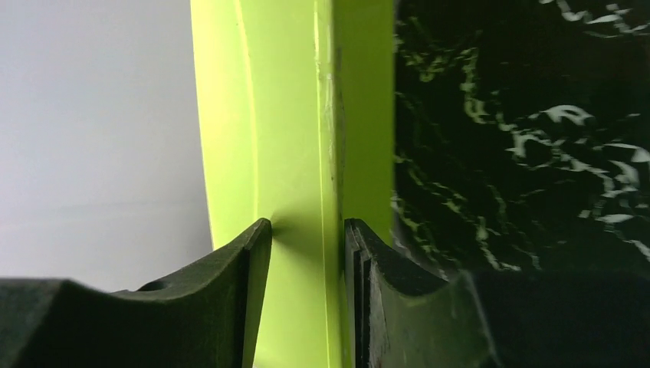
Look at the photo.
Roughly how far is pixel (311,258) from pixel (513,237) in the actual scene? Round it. approximately 0.19 meters
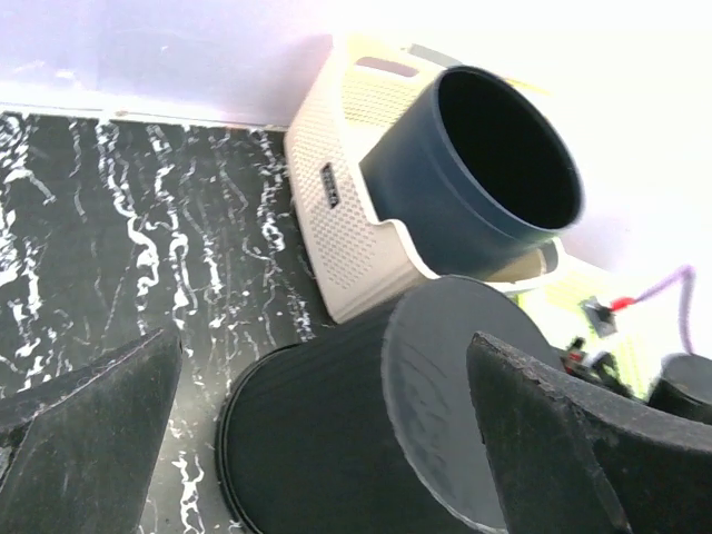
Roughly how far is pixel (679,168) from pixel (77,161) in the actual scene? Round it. approximately 0.88 meters
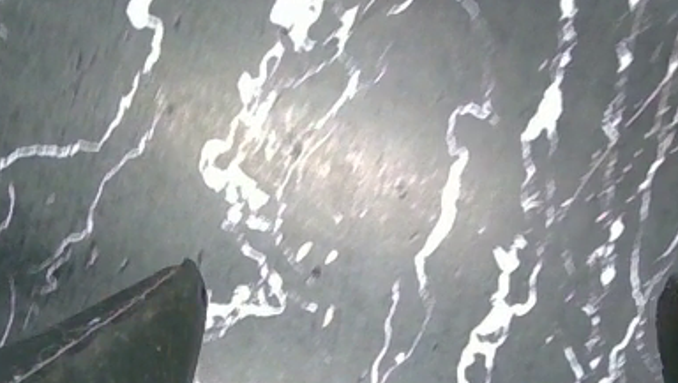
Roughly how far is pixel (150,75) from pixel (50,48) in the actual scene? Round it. approximately 0.03 meters
